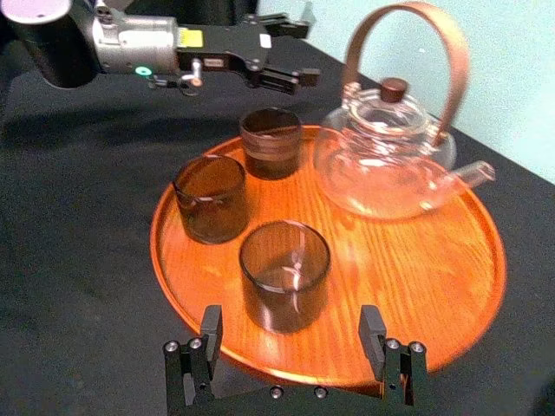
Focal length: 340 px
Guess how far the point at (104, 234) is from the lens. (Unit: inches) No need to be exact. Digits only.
14
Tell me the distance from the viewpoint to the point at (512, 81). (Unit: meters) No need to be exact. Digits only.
0.41
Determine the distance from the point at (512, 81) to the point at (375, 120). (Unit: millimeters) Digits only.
229
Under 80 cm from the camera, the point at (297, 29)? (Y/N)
Y
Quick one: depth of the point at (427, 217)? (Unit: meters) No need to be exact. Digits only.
0.35
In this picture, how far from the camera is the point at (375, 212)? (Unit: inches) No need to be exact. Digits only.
13
